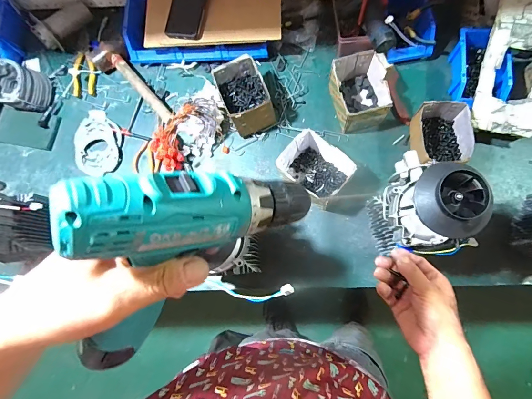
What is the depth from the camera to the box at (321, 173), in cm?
72.7
